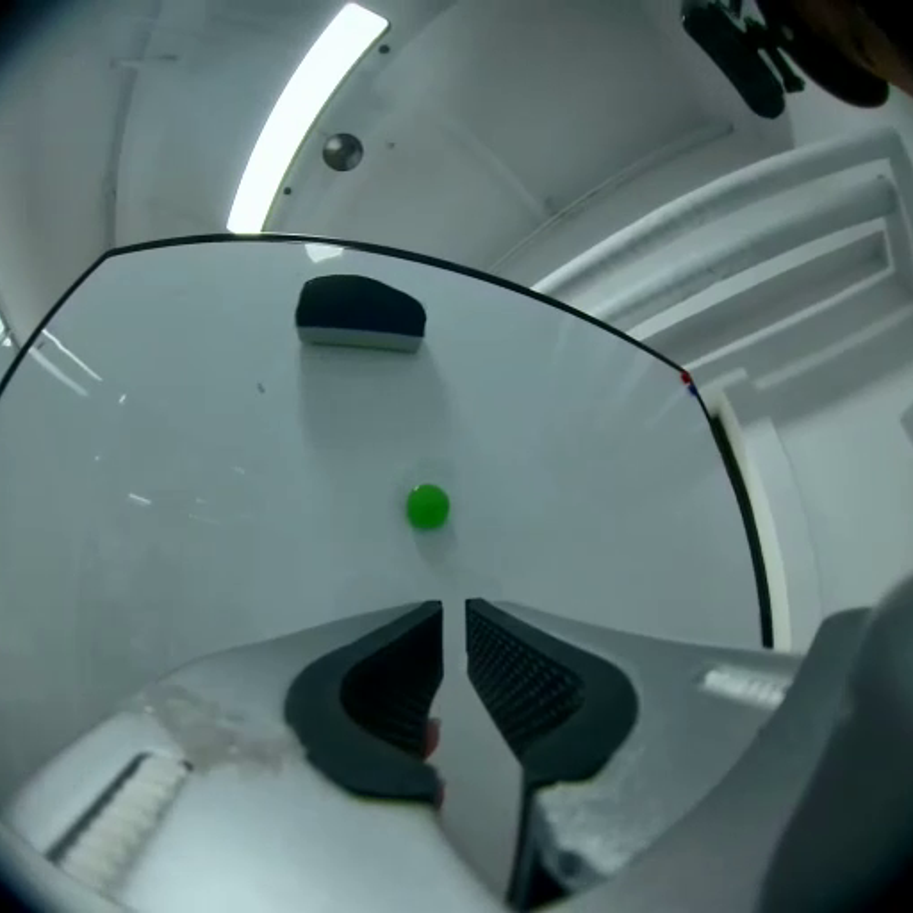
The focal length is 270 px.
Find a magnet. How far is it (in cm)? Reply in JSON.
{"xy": [427, 507], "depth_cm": 17.6}
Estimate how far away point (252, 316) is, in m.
0.20
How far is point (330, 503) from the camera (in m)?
0.16
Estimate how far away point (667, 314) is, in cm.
64.5
